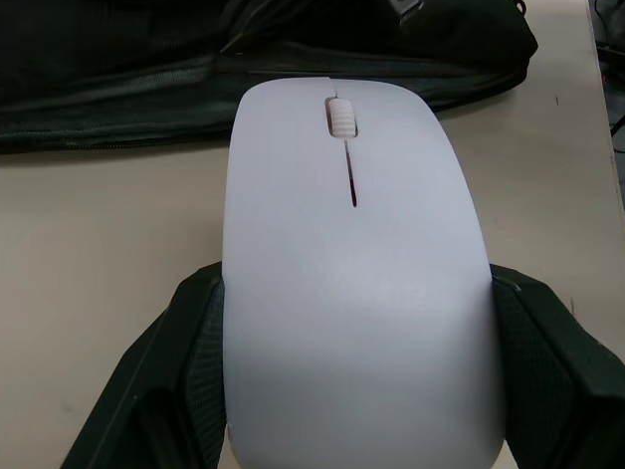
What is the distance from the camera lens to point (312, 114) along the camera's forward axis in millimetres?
102

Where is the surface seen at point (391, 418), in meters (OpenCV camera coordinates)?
(0.014, 0.033, 0.070)

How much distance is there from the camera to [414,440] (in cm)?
7.0

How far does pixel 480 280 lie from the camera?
7.9 centimetres

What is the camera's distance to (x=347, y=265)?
78 millimetres

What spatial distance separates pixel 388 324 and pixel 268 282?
24 mm

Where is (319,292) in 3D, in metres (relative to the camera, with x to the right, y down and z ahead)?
(0.001, 0.011, 0.075)

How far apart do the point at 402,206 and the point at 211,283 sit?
0.043 m

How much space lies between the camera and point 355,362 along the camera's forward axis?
0.232ft

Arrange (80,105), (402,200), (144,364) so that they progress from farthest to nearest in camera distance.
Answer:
(80,105)
(402,200)
(144,364)

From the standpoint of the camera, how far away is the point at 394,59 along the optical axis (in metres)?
0.218

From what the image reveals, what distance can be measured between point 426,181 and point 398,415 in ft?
0.166

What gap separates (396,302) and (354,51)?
0.587 feet

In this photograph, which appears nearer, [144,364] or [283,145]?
[144,364]

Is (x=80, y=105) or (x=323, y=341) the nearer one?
(x=323, y=341)

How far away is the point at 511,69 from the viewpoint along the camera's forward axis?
230 millimetres

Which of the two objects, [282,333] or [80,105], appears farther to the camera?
[80,105]

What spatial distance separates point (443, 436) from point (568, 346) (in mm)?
27

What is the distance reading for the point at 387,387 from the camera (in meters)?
0.070

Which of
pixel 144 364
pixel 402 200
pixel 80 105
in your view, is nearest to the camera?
pixel 144 364

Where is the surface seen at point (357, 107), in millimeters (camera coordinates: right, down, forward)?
(12, -34, 104)

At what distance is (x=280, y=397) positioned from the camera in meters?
0.070

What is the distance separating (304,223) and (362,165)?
21mm
